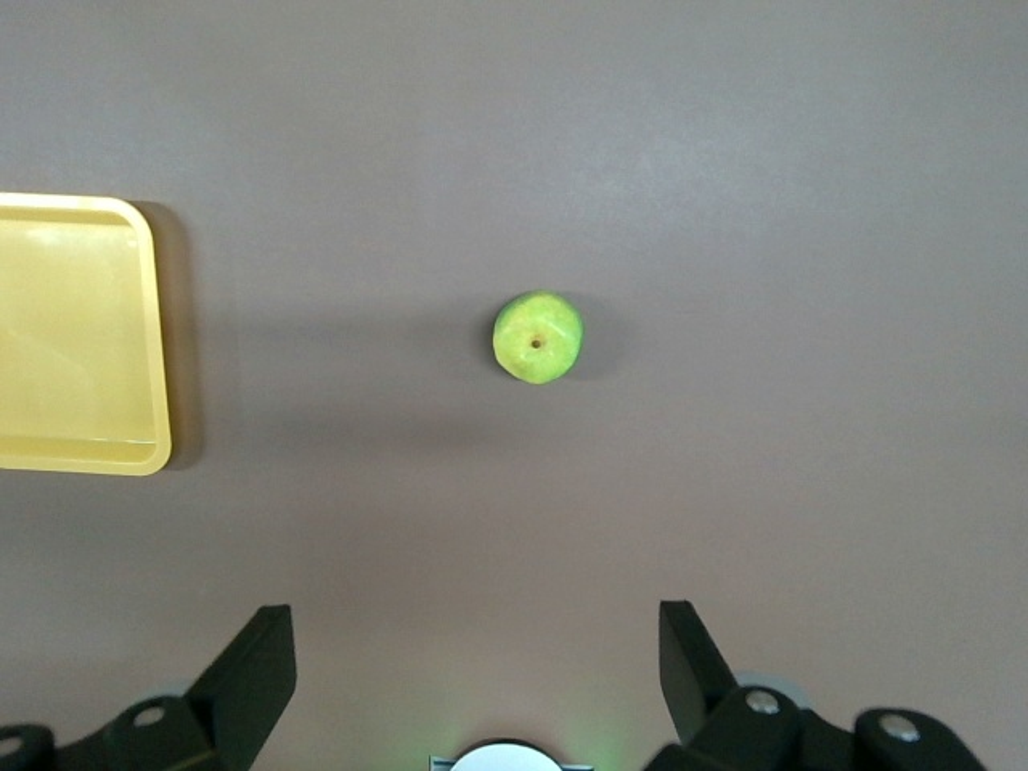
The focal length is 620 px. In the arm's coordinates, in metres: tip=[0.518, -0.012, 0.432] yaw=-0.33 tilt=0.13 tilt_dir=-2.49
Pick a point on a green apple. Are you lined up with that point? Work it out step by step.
Green apple: at (537, 333)
Spot straight below the gripper: (533, 360)
Error right in the picture ≈ 0.004 m
Error up in the picture ≈ 0.023 m
Picture right, in the arm's axes = (cos(yaw), sin(yaw)) = (cos(-0.33), sin(-0.33)) = (0.946, -0.324)
Picture up, in the arm's axes = (-sin(yaw), cos(yaw)) = (0.324, 0.946)
Move = error right × picture right + error up × picture up = 0.004 × (0.946, -0.324) + 0.023 × (0.324, 0.946) = (0.011, 0.020) m
New position = tip + move = (0.518, -0.012) + (0.011, 0.020) = (0.529, 0.008) m
Distance to move = √(0.011² + 0.020²) = 0.023 m
Lined up (within 0.02 m)? 0.023 ≥ 0.02, so no
